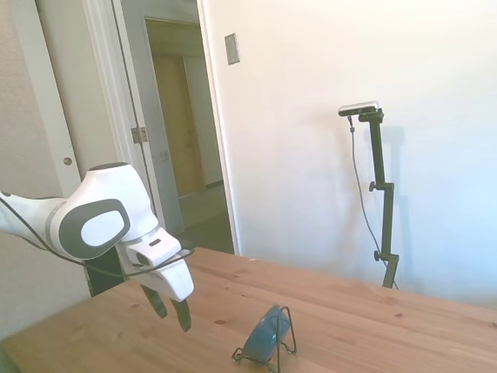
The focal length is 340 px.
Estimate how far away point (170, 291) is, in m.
0.613
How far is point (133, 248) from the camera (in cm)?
59.5
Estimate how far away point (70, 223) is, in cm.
50.2
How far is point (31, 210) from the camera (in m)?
0.565
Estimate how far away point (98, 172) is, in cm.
55.6
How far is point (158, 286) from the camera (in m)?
0.638
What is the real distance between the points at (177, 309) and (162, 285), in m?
0.061
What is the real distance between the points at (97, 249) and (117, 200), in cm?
8.4
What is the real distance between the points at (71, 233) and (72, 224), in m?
0.014
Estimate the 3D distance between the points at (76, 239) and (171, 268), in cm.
15.9
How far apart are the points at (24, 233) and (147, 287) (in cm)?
24.9
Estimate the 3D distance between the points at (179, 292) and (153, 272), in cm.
7.2
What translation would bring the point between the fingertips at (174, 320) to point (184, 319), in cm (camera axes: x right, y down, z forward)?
2.9, -1.7, -4.7
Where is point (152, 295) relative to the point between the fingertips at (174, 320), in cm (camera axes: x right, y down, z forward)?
-4.7, -5.0, 0.4
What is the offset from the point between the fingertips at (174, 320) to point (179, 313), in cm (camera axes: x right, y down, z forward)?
2.3, -3.3, -6.0
